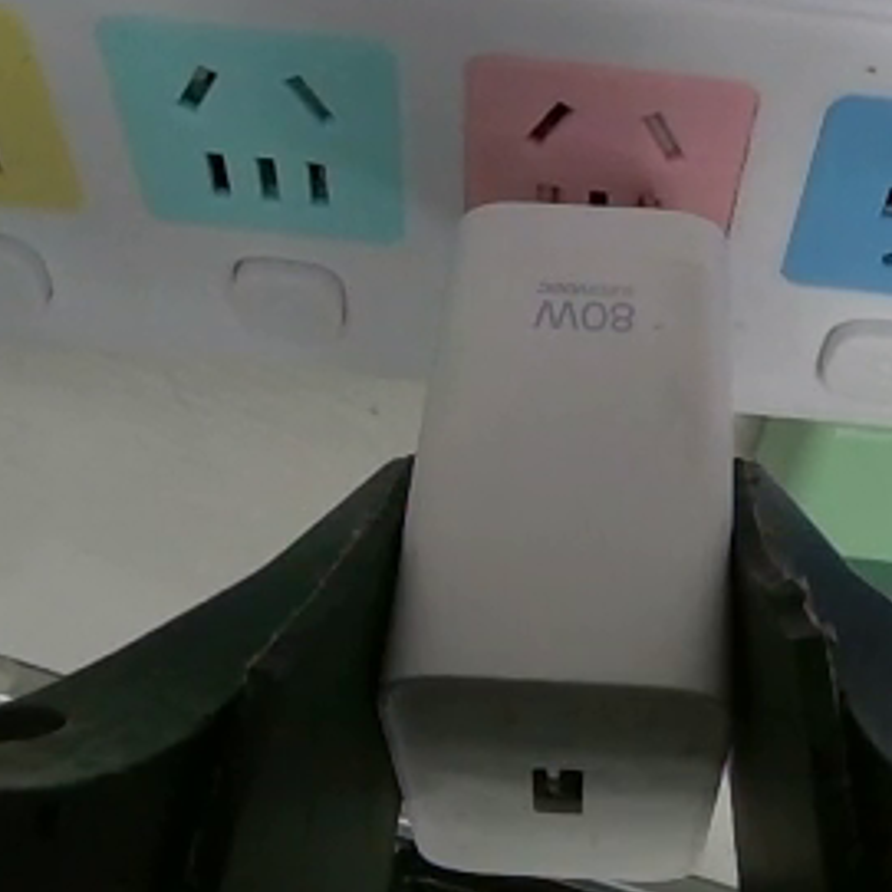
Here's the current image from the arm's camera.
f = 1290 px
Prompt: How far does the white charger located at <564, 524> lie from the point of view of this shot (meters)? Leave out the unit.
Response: 0.119

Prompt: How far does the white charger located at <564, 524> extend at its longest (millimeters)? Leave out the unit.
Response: 71

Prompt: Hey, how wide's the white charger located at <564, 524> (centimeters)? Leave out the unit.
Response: 3.0

